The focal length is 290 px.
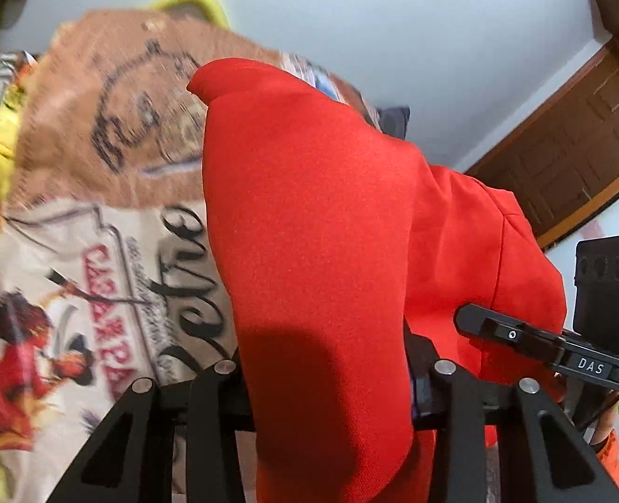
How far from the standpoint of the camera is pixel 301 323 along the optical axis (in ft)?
0.24

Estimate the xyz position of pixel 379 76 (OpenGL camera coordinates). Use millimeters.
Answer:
(327, 859, -1193)

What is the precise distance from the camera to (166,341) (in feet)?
0.85

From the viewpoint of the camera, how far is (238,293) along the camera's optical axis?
0.08 meters

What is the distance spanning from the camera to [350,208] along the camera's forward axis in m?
0.09

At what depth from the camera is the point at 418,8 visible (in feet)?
2.80

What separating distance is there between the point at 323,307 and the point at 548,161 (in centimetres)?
207.2

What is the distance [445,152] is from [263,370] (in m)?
2.14

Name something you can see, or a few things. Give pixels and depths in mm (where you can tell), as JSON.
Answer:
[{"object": "brown wooden door", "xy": [593, 144]}, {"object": "printed newspaper-style cover", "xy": [101, 238], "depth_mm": 275}, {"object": "large red garment", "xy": [317, 228], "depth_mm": 81}]

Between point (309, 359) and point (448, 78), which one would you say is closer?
point (309, 359)

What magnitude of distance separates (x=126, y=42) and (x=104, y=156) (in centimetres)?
16.5

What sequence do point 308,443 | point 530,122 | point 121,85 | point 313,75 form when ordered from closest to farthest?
point 308,443 → point 121,85 → point 313,75 → point 530,122

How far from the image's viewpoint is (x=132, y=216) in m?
0.30

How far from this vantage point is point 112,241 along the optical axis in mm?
282

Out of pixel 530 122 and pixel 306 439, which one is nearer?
pixel 306 439

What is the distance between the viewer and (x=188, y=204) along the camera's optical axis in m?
0.32

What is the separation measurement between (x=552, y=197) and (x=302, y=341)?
6.511 ft

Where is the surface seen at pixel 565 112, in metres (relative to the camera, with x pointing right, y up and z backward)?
(1.679, 0.923, -1.163)
